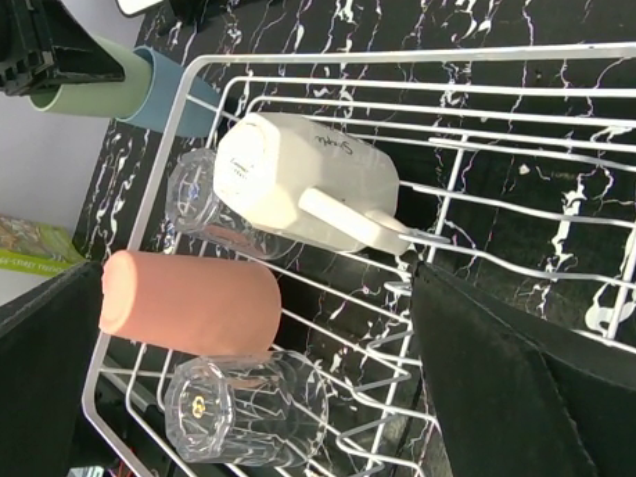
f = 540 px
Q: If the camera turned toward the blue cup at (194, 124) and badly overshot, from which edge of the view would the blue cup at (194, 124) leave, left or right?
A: right
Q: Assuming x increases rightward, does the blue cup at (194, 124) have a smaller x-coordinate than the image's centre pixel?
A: yes
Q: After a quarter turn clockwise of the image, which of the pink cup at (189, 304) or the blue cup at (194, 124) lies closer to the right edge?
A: the blue cup
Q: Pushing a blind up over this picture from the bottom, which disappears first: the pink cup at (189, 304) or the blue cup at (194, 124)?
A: the pink cup
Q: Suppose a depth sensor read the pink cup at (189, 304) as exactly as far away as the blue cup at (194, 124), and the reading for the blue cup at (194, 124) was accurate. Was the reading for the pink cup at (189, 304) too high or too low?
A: too high
